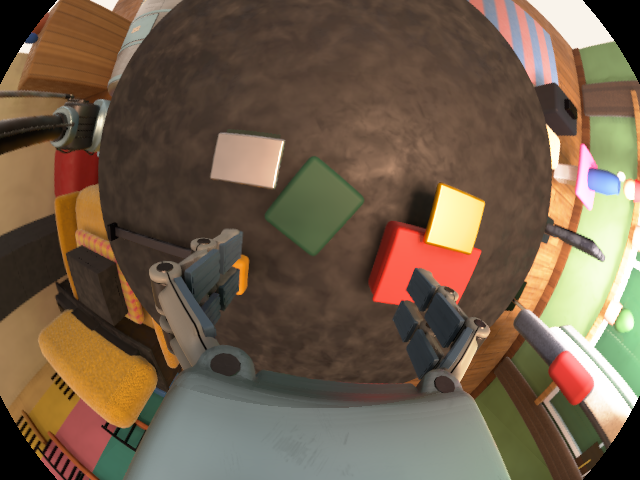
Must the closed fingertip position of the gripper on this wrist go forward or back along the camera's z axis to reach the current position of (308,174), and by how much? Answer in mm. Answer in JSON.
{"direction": "forward", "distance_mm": 161}

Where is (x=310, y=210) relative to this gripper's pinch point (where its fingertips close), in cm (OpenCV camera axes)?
(-1.8, -7.4, 17.8)

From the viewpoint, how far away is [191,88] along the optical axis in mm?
280

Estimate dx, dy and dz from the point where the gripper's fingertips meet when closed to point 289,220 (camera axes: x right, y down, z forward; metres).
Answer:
(-0.051, -0.059, 0.184)

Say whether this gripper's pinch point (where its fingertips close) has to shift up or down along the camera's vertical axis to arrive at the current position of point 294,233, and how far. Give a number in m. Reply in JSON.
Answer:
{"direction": "up", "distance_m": 0.039}

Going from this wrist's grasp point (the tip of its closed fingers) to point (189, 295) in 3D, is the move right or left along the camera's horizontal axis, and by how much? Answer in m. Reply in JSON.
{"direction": "left", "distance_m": 0.049}

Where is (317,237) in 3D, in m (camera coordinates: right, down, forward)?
(-0.004, -0.004, 0.338)

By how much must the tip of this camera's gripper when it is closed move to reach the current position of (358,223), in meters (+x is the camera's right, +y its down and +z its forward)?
(0.062, -0.057, 0.214)

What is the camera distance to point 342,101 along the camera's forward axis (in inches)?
11.63

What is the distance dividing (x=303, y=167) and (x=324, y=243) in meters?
0.12

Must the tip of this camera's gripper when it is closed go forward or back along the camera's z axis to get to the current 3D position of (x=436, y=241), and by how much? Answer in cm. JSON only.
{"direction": "forward", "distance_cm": 13.5}

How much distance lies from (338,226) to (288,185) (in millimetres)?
100

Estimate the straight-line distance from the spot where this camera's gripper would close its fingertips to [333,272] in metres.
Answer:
0.25

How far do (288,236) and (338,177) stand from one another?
12.1cm

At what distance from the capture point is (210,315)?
0.10 metres

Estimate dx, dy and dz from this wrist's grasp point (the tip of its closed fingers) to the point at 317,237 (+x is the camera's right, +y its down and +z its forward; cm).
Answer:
(-0.7, -3.2, 19.2)

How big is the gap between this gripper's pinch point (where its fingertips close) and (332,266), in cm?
24.2

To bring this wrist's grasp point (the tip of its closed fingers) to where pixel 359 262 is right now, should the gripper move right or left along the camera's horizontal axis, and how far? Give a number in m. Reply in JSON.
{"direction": "right", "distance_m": 0.068}

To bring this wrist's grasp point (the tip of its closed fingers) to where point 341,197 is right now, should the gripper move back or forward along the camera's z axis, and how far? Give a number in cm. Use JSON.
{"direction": "forward", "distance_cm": 17.1}

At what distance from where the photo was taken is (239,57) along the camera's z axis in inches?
10.43
